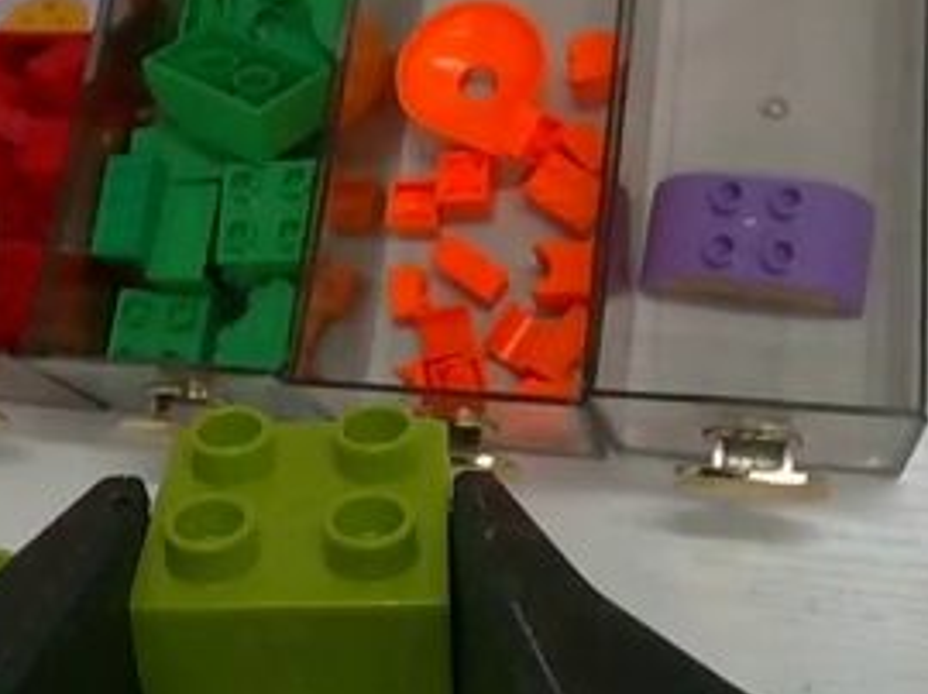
[request] Give me the depth of the small square olive-green brick @ (293, 568). (Unit: meters) Just the number.
[reply] 0.134
[request] The purple round lego @ (781, 242) width (meters)? Just the number.
[reply] 0.037
[request] How much distance lies between the small square olive-green brick @ (293, 568) and the purple round lego @ (781, 242), point to point (meters)? Just the number.
[reply] 0.274
[request] What's the physical length of the purple round lego @ (781, 242) (meters)? Just the number.
[reply] 0.061
[request] Give the depth of the purple round lego @ (781, 242) relative to the camera. (Unit: meters) Just the number.
[reply] 0.373
